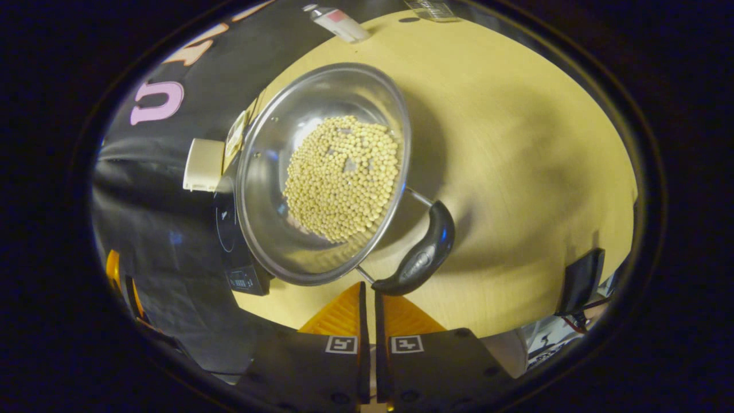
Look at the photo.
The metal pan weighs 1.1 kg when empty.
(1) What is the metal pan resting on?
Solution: A flat black cooktop
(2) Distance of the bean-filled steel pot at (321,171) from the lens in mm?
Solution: Roughly 235 mm
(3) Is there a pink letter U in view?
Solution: Yes
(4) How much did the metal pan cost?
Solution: Can't tell from the photo
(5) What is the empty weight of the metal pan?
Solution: 1.1 kg
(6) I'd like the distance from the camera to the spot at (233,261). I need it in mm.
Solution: Roughly 322 mm
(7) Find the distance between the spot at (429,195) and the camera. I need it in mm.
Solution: Roughly 172 mm
